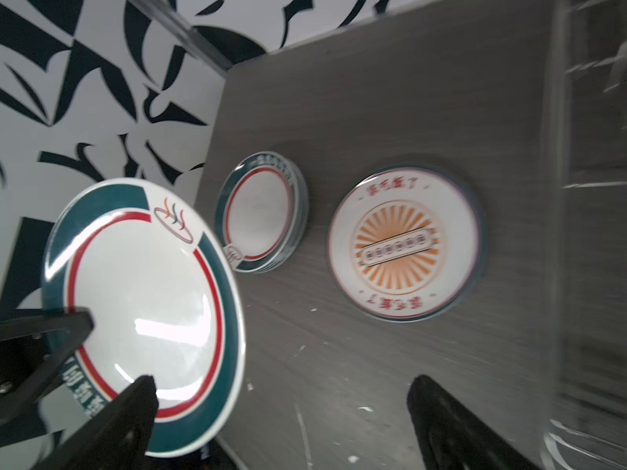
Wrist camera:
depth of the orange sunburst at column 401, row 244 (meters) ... 0.339
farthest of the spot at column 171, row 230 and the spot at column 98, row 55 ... spot at column 98, row 55
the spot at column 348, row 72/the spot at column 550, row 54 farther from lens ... spot at column 348, row 72
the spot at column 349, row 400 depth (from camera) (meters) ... 0.353
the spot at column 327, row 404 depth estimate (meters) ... 0.367
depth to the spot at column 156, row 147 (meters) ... 0.603
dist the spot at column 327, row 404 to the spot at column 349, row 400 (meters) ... 0.035
